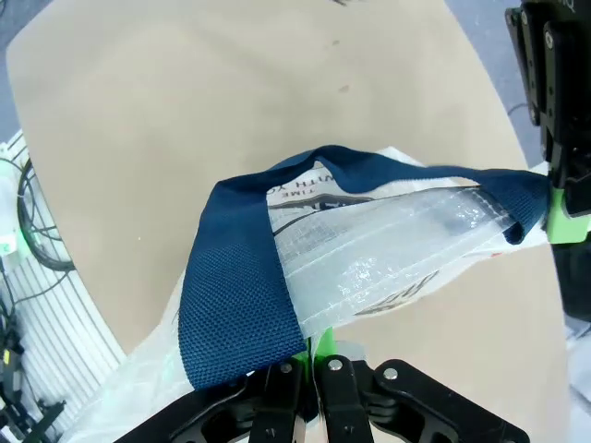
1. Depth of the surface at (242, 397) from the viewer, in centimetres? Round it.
Approximately 9 cm
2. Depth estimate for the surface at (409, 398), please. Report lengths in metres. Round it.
Approximately 0.08 m
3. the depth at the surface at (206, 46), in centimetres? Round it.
Approximately 37 cm
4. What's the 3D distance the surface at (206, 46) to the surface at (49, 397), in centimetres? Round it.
Approximately 78 cm
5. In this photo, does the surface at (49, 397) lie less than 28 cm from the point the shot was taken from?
Nope
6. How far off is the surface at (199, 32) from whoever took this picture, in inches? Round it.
Approximately 15 in
